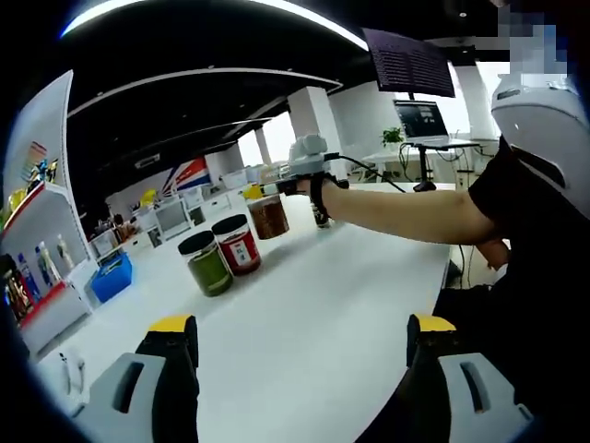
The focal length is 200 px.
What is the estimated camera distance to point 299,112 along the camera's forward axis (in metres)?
4.168

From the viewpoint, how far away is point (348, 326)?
233mm

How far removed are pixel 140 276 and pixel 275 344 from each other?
684 mm

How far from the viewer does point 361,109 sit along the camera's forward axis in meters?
4.274

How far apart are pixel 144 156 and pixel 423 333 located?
6.986m

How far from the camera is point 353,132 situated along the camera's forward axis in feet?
15.512

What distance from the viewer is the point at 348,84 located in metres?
4.140

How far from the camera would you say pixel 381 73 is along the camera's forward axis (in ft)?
2.092

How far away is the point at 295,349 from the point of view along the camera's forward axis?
21.7 centimetres

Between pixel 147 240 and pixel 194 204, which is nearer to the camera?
pixel 147 240

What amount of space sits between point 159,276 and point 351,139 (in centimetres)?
534.3

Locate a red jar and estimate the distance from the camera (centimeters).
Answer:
[237, 246], 39.6 centimeters

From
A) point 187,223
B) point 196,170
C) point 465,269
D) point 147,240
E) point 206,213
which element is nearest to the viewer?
point 465,269

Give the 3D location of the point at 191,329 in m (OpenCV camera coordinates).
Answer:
(-0.062, 0.058, 0.085)

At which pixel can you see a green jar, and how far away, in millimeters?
(202,262), 340 millimeters

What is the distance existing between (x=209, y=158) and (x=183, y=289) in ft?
22.832

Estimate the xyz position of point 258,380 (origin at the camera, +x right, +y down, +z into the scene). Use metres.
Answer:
(-0.053, 0.189, 0.177)

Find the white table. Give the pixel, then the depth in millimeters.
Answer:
(313, 314), 271 millimeters

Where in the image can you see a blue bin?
(109, 277)

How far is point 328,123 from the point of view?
4.192m

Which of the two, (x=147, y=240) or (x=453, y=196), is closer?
(x=453, y=196)
